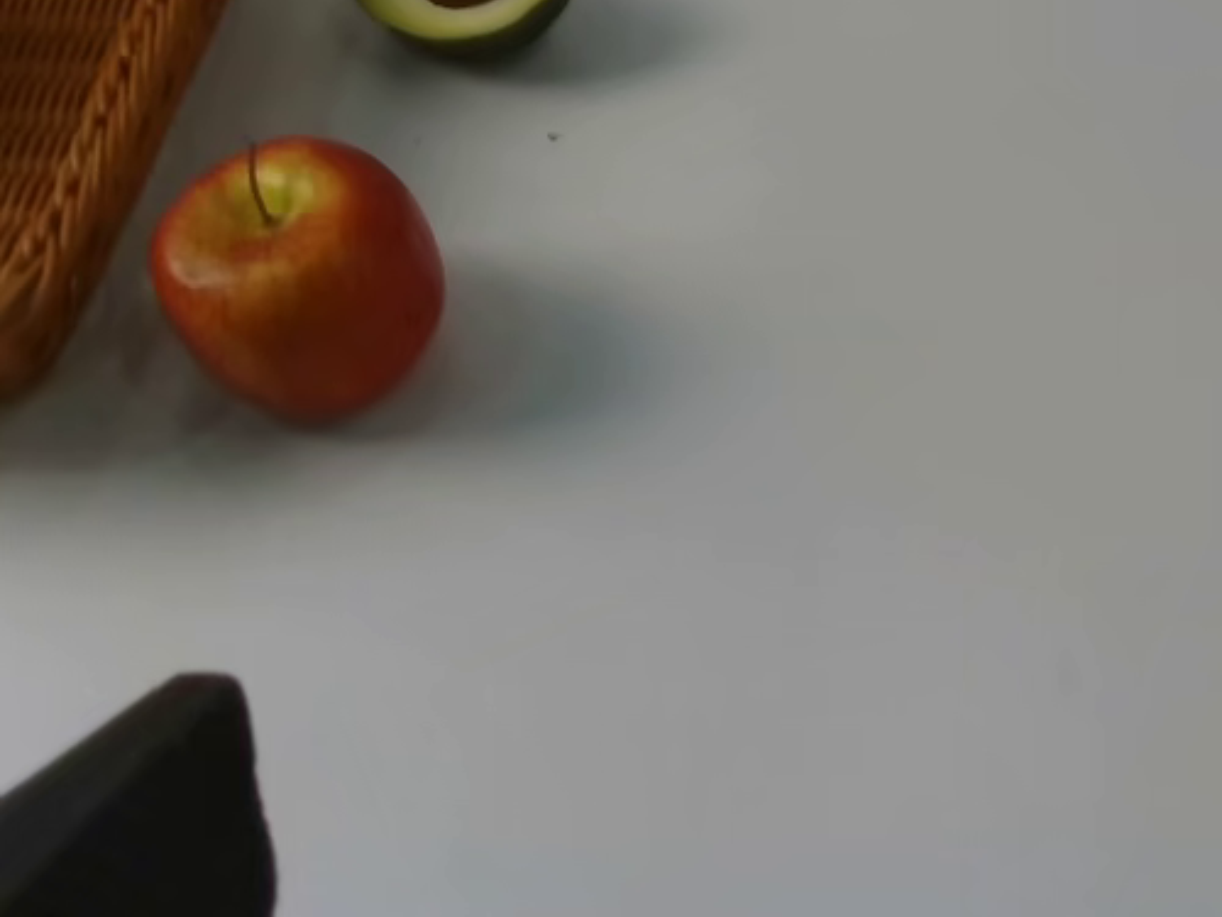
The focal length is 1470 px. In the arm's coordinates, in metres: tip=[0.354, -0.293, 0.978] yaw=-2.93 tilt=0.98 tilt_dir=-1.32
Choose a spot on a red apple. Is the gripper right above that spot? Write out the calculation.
Red apple: at (301, 279)
Spot straight below the gripper: below the image
Error right in the image ~ -0.150 m
Error up in the image ~ 0.203 m
Image right, in the arm's axes = (cos(yaw), sin(yaw)) = (cos(-2.93), sin(-2.93)) = (-0.978, -0.210)
Image up, in the arm's axes = (-sin(yaw), cos(yaw)) = (0.210, -0.978)
Move = error right * image right + error up * image up = -0.150 * (-0.978, -0.210) + 0.203 * (0.210, -0.978) = (0.189, -0.167) m
Goal = tip + move = (0.354, -0.293) + (0.189, -0.167) = (0.543, -0.460) m
Distance to move = sqrt(0.189**2 + (-0.167)**2) = 0.252 m
Lined up (within 0.02 m)? 0.252 >= 0.02, so no
